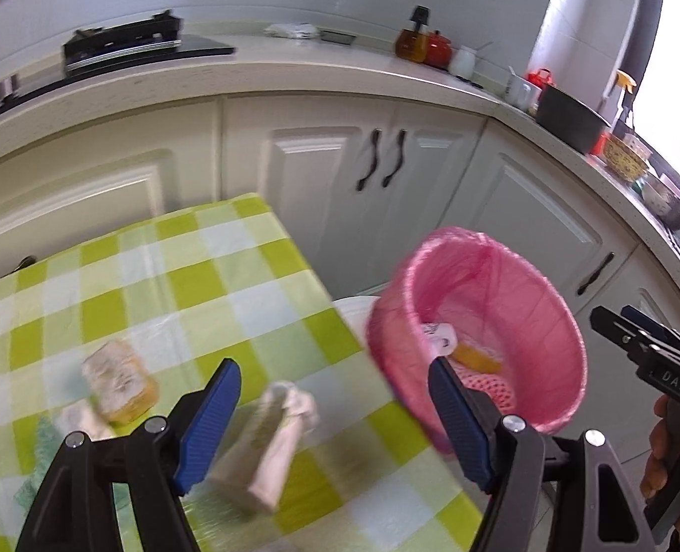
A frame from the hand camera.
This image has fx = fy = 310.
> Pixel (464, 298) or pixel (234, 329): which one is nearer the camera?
pixel (234, 329)
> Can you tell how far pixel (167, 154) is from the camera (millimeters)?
319
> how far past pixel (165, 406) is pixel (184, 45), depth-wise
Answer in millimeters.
126
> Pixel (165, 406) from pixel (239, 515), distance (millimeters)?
108
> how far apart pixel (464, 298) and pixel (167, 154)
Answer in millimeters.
435
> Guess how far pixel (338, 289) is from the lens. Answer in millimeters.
802
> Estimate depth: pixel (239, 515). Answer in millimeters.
168
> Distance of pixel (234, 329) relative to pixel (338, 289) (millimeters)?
533
